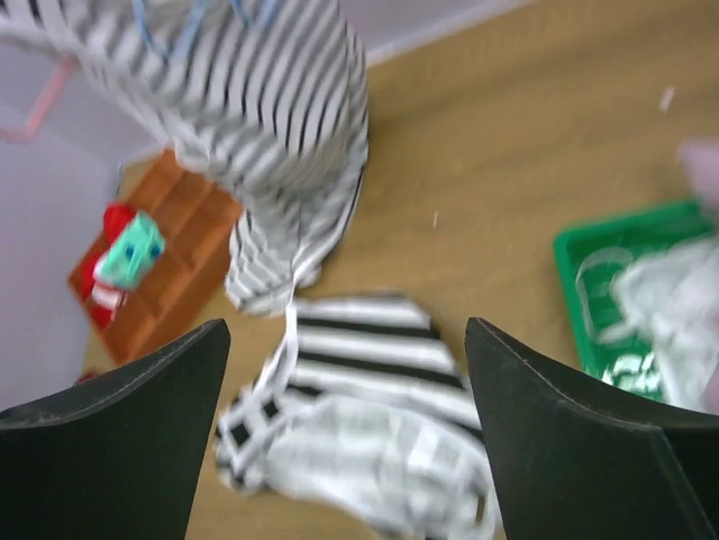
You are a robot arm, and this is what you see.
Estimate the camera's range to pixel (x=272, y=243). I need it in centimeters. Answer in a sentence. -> In camera coordinates, pixel (x=272, y=243) has a depth of 55.9 centimeters.
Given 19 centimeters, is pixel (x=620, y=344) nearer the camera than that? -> no
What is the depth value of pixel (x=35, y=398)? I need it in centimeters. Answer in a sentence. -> The depth of pixel (x=35, y=398) is 69.9 centimeters.
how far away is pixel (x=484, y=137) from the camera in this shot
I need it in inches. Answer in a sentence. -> From the viewpoint of this photo, pixel (x=484, y=137) is 21.0 inches away.
